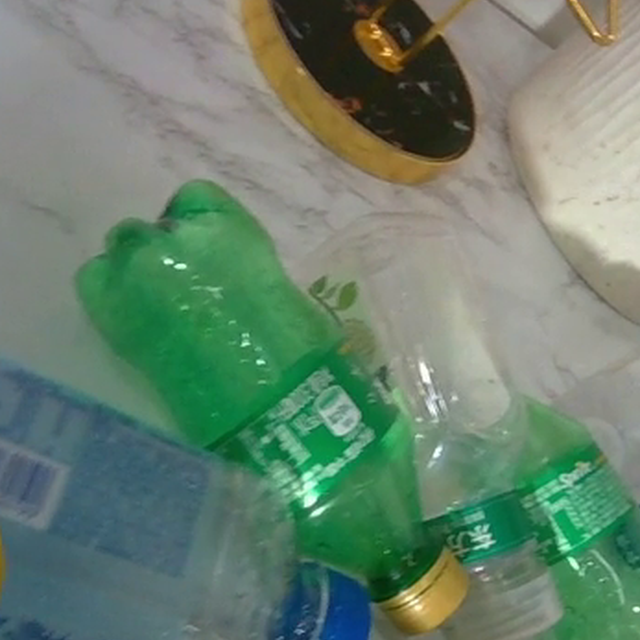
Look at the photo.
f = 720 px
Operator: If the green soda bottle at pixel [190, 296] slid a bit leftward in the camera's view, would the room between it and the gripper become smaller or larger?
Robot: Larger.
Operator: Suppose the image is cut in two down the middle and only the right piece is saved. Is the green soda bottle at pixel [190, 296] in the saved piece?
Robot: No.
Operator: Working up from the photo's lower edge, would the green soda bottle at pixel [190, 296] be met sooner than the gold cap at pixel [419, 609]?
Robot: No.
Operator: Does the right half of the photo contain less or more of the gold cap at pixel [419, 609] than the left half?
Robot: More.
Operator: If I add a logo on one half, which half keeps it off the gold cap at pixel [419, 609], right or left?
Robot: Left.
